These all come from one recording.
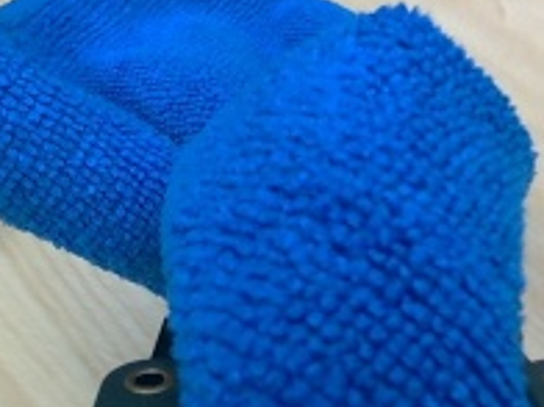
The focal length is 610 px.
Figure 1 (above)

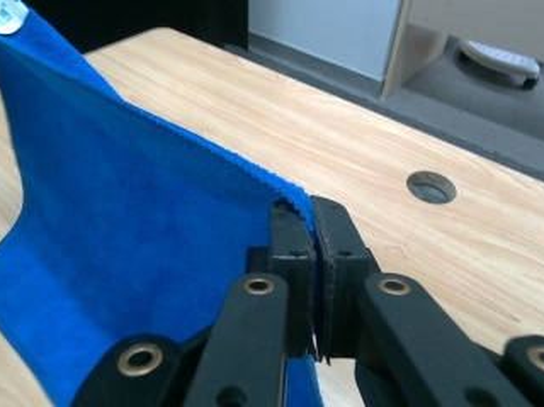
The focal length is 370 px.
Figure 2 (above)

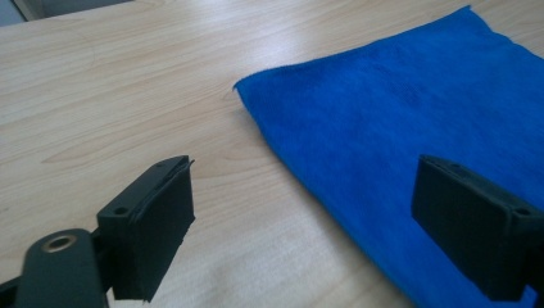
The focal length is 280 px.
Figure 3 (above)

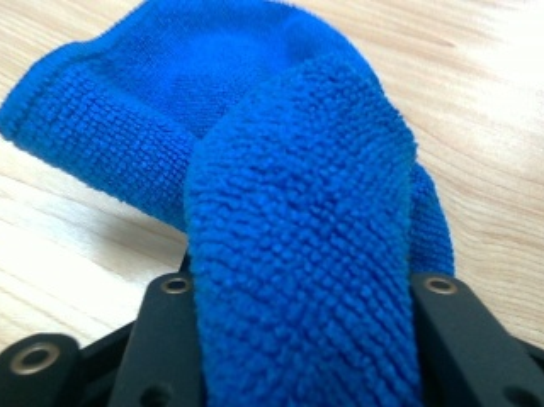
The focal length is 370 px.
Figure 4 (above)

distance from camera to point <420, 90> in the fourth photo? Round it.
approx. 7 inches
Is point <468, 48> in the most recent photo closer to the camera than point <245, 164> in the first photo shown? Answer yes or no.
no
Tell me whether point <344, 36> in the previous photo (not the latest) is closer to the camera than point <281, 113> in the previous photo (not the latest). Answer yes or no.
no
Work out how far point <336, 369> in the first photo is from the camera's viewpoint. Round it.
approx. 2 inches
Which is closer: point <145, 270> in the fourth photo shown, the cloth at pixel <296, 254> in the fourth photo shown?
the cloth at pixel <296, 254> in the fourth photo shown
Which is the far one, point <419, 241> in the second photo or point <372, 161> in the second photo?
point <372, 161> in the second photo
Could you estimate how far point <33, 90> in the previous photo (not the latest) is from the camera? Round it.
approx. 8 inches
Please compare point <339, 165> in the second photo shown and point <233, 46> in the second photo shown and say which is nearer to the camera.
point <339, 165> in the second photo shown
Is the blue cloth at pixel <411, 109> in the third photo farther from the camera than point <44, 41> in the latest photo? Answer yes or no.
yes
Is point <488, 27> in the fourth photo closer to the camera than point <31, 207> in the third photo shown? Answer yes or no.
no
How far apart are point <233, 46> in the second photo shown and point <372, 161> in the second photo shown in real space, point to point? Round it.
approx. 57 inches
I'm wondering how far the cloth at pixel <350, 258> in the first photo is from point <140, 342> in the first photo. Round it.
approx. 6 inches
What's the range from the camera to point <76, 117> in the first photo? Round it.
approx. 4 inches
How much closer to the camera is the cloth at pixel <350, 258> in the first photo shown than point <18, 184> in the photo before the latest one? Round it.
4 inches
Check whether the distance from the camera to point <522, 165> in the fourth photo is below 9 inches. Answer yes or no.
yes
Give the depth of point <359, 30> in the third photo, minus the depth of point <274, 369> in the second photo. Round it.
10 inches
